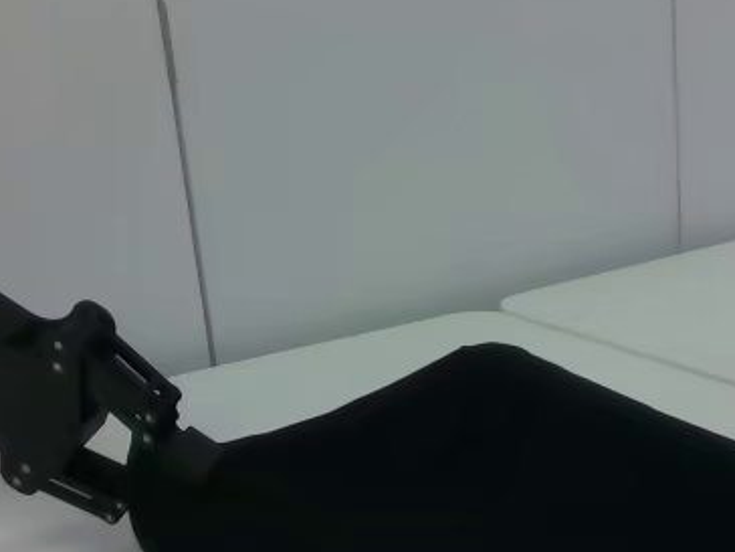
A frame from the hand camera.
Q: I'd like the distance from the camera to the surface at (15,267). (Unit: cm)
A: 75 centimeters
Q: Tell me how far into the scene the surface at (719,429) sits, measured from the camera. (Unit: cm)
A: 58 centimeters
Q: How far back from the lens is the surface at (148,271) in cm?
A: 79 centimeters
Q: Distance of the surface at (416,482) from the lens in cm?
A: 55 centimeters
